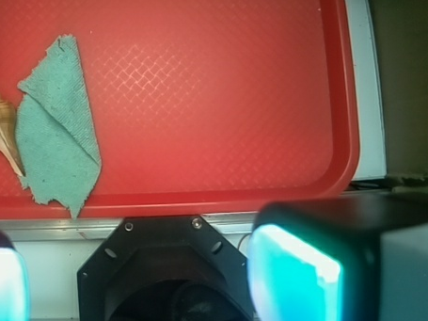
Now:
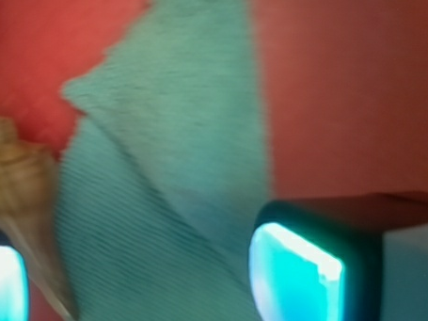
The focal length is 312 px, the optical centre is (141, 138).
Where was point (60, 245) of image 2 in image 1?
[17, 143]
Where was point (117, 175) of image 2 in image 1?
[37, 113]
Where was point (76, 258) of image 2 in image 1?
[23, 148]
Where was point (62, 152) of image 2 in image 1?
[18, 107]
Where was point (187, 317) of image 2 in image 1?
[67, 169]
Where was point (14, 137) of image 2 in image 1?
[0, 97]
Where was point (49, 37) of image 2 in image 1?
[13, 67]
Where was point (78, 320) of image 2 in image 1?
[25, 176]
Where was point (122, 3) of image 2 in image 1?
[39, 54]
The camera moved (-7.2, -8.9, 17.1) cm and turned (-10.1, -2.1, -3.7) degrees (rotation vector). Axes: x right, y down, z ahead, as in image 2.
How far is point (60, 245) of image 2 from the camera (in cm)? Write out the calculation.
In image 1: (17, 143)
Lens distortion: small
Corrected for the turn = (17, 143) rotated by (10.1, 2.1, 3.7) degrees = (30, 80)
Shift in y = 80 − 245 = -165 px
Pixels from centre = 80 − 138 = -58 px
Depth = (focal length × move down − pixels from centre × move ahead) / shift = (312 × (-8.9) − (-58) × 17.1) / (-165) = (-2776.8 − (-991.8)) / (-165) = -1785 / (-165) = 10.8 cm
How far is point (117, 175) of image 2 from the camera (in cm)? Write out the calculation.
In image 1: (37, 113)
Lens distortion: small
Corrected for the turn = (37, 113) rotated by (10.1, 2.1, 3.7) degrees = (50, 50)
Shift in y = 50 − 175 = -125 px
Pixels from centre = 50 − 138 = -88 px
Depth = (focal length × move down − pixels from centre × move ahead) / shift = (312 × (-8.9) − (-88) × 17.1) / (-125) = (-2776.8 − (-1504.8)) / (-125) = -1272 / (-125) = 10.2 cm
